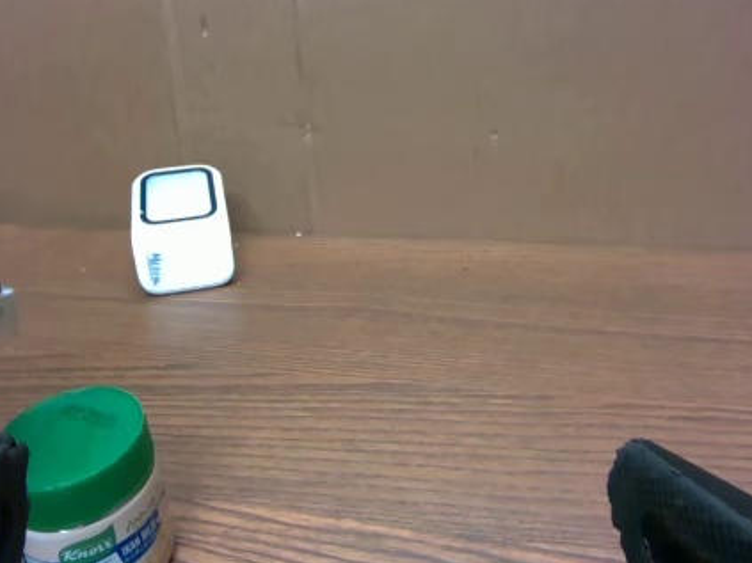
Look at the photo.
the jar up/down offset (gripper frame) ... Down: 13 cm.
the jar horizontal side vs hand ... Left.
the jar depth from viewpoint ... 24 cm.
